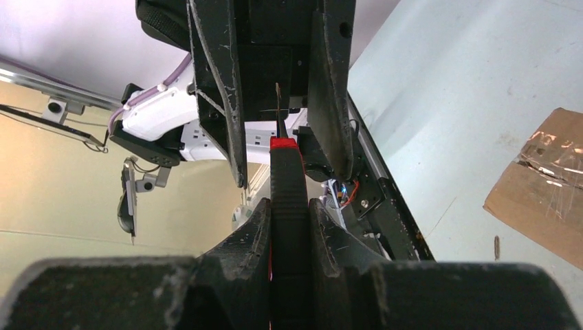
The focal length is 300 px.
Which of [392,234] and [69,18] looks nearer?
[392,234]

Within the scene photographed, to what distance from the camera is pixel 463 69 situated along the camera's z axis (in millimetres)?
441

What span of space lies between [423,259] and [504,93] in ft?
0.82

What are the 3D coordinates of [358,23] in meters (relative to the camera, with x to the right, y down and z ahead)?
(0.150, -0.332, 0.686)

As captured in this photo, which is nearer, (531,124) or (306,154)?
(531,124)

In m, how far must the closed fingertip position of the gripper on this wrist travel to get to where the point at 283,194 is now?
0.02

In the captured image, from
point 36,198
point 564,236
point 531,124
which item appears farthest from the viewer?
point 36,198

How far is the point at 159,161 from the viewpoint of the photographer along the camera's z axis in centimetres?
49.0

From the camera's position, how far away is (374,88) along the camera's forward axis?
0.61 m

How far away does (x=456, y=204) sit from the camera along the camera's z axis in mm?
402

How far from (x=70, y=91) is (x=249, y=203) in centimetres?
59.7

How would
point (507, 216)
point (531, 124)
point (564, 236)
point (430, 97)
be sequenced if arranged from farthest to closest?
point (430, 97)
point (531, 124)
point (507, 216)
point (564, 236)

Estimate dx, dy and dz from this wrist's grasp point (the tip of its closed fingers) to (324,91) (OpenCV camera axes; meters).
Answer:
(0.017, -0.057, 0.007)

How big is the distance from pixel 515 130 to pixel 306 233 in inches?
14.49

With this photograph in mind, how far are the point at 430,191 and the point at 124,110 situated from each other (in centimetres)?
46.7

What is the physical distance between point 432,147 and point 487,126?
8.3 centimetres

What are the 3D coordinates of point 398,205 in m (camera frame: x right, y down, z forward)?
(0.173, 0.066, 0.490)

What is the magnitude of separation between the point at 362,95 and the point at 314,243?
60.0 centimetres

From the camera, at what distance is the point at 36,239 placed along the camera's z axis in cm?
111.1

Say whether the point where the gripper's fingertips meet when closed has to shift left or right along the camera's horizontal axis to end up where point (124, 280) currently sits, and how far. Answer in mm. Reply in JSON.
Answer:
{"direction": "left", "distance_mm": 18}

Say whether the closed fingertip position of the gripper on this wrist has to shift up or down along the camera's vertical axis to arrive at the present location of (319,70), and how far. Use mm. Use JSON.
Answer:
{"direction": "up", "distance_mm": 71}

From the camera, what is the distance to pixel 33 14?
579 millimetres

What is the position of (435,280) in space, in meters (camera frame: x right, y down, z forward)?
(0.016, 0.013, 0.032)

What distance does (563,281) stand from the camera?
0.29 metres

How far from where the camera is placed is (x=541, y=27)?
1.189 feet

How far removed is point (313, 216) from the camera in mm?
112

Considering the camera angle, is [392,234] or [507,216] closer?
[507,216]
